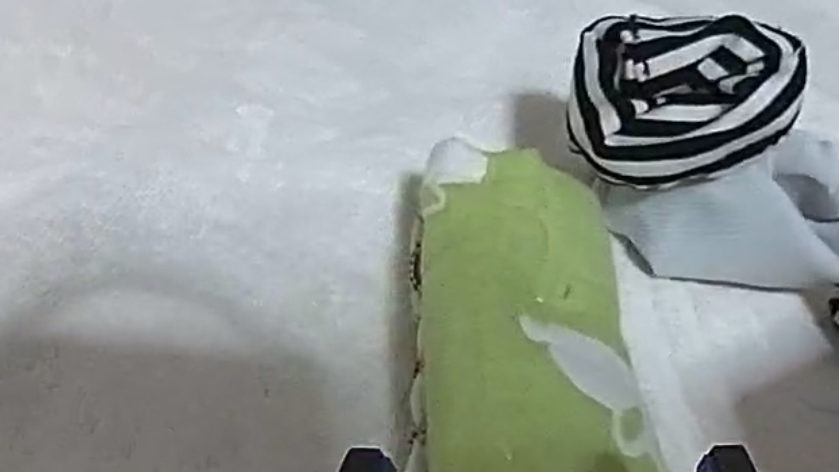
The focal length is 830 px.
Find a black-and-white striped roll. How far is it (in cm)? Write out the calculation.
Position in the image: (674, 100)
Edges: (569, 102), (801, 102)
Apparent size = 801 - 569 = 232 px
Physical size ≈ 6.6 cm
Distance = focal length × physical size / apparent size = 830 × 6.6 / 232 = 23.6 cm
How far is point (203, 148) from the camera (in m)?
0.22
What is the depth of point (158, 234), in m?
0.20
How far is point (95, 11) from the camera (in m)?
0.25
